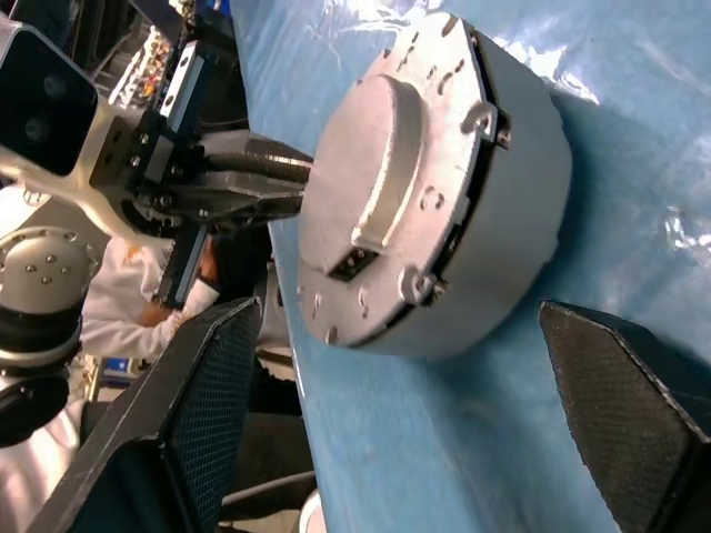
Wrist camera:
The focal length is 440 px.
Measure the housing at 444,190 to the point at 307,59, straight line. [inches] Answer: 10.4 inches.
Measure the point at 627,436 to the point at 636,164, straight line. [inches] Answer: 2.3 inches.
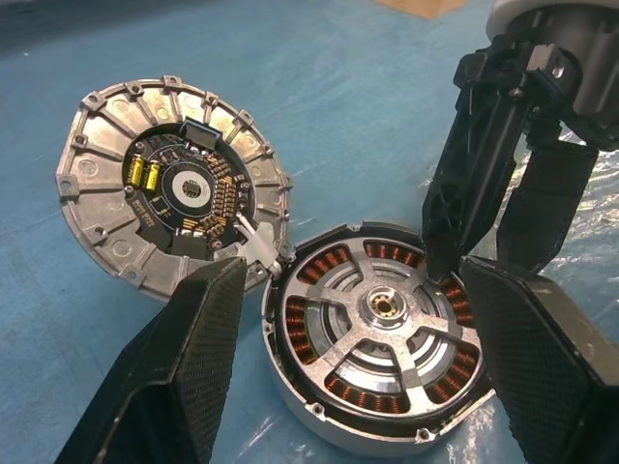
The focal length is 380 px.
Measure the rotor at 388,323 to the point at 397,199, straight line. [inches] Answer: 4.8 inches.
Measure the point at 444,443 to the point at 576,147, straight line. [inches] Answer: 5.2 inches.
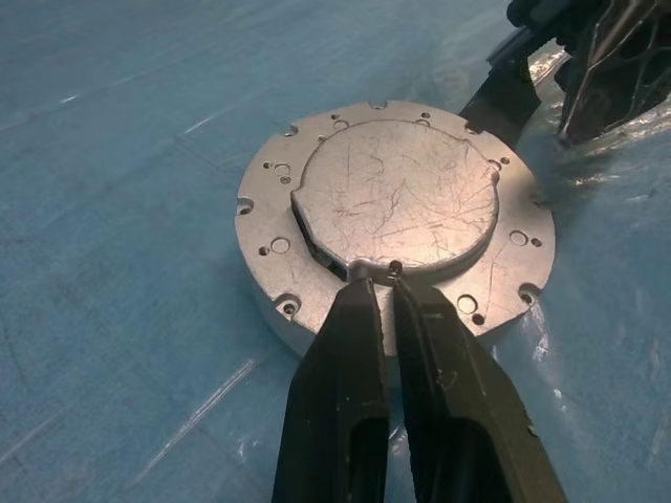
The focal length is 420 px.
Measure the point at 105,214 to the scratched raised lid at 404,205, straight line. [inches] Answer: 4.9 inches.
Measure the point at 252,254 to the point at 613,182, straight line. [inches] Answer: 6.8 inches.
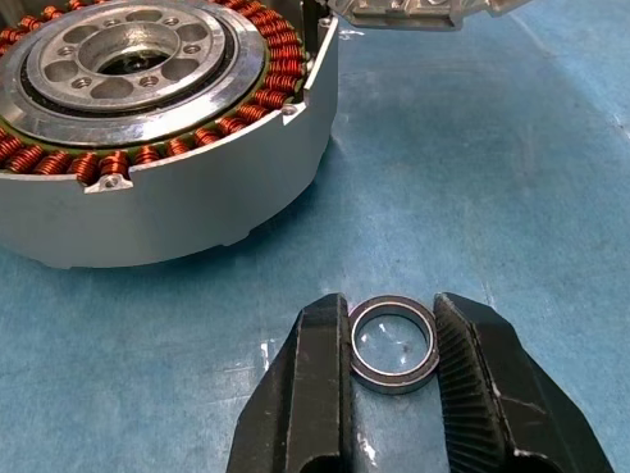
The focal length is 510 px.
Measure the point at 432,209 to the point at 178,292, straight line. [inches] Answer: 2.5 inches.
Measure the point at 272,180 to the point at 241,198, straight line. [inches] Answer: 0.3 inches.
